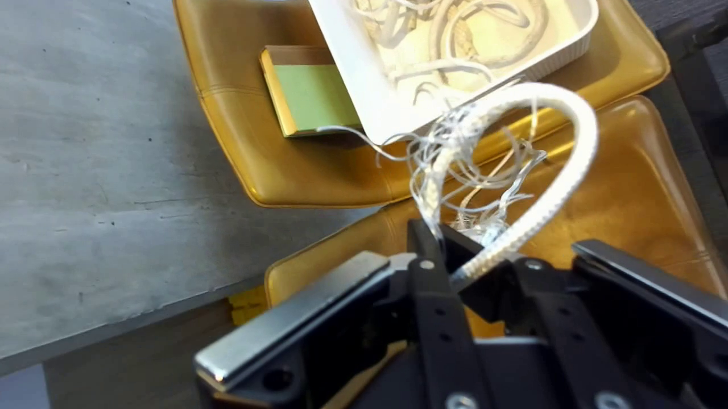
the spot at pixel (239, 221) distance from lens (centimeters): 76.2
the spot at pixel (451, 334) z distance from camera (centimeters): 8.7
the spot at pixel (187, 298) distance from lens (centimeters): 62.7
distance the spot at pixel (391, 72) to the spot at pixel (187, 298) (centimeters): 48.3
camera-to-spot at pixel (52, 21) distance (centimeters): 55.6
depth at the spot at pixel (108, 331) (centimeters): 52.0
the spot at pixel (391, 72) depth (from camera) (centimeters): 69.8
